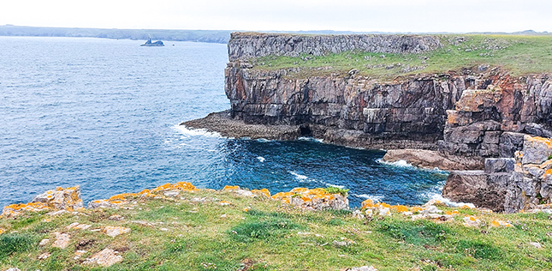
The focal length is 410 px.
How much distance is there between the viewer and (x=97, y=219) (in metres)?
23.5

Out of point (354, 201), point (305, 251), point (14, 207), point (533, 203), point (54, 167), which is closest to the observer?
point (305, 251)

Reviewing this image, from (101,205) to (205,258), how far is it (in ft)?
40.4

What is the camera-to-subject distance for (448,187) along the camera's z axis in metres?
57.1

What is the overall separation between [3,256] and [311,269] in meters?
14.4

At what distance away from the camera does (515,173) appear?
35.2 m

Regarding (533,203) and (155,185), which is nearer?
(533,203)

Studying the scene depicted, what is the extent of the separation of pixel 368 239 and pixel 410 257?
8.59 feet

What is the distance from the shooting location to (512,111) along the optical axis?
69812mm

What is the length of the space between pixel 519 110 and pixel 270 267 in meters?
67.5

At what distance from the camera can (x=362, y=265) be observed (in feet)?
57.4

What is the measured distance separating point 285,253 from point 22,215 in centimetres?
1652

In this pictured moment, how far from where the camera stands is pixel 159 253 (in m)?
18.9

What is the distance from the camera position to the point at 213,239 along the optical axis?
66.6ft

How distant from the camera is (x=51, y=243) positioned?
792 inches

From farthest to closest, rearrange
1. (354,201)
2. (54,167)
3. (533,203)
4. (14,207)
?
(54,167) → (354,201) → (533,203) → (14,207)

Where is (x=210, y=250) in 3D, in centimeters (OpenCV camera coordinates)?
(-306, 541, 1916)

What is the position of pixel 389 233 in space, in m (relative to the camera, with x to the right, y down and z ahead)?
(6.18, 5.32, 22.12)

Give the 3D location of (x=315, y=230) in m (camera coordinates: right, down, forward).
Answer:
(2.14, 5.13, 22.12)

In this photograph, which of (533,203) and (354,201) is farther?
(354,201)

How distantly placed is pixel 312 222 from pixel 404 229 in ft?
16.8

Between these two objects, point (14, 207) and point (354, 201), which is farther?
point (354, 201)

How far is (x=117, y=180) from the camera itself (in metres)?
60.2
